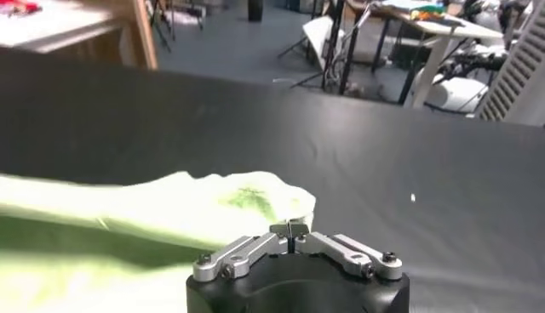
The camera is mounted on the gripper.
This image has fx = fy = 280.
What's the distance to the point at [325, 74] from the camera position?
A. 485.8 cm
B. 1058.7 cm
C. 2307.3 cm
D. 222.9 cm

D

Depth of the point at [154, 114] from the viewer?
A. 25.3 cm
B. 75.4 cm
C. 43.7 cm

C

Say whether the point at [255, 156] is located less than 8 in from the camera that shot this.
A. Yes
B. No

B

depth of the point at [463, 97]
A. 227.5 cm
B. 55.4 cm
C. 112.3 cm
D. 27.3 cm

A

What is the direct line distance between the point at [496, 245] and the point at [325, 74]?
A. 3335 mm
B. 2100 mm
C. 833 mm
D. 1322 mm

B

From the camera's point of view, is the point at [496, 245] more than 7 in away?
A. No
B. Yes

B

